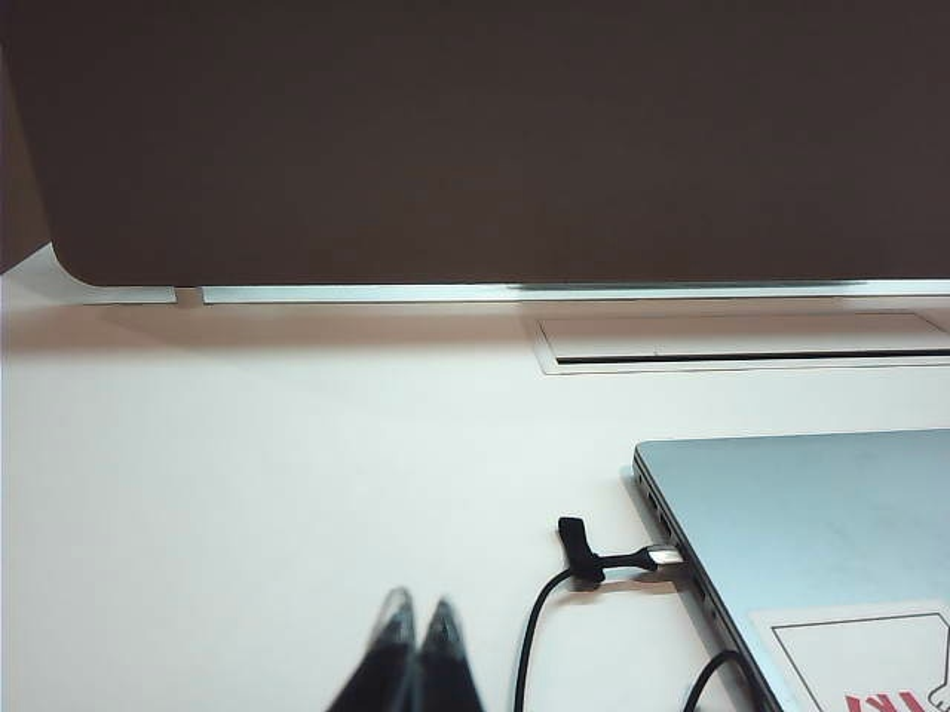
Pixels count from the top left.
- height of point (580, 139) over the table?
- Its height is 15.8 cm.
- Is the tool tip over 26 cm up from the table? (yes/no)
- No
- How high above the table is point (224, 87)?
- Its height is 19.2 cm.
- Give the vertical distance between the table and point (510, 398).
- It's 0.0 cm up.
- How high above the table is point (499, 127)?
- It's 16.6 cm up.
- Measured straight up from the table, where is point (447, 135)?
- Its height is 15.9 cm.
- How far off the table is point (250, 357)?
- It's 0.0 cm up.
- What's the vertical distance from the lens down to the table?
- It's 24.0 cm up.
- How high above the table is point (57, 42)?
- It's 22.2 cm up.
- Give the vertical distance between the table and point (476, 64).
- It's 21.4 cm up.
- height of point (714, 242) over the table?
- Its height is 6.3 cm.
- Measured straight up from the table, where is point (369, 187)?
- Its height is 11.5 cm.
